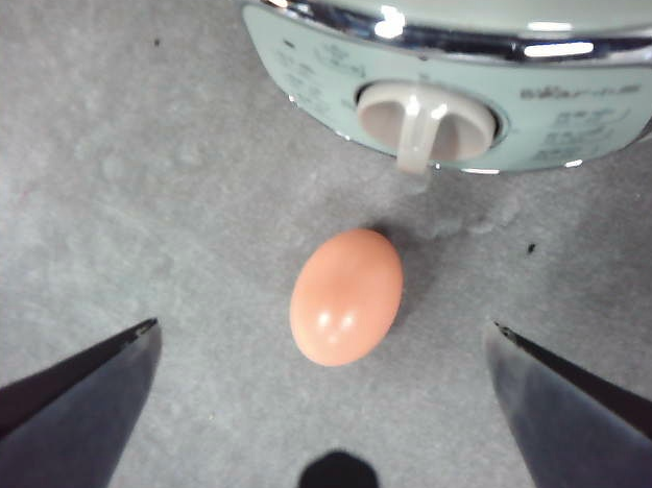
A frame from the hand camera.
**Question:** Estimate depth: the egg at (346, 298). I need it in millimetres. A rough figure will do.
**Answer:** about 181 millimetres

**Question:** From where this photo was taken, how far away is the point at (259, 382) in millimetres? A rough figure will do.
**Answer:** about 223 millimetres

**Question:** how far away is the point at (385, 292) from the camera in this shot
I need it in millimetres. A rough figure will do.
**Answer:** about 184 millimetres

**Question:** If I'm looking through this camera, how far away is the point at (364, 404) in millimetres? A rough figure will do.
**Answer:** about 211 millimetres

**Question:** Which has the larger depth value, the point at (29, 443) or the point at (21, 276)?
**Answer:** the point at (21, 276)

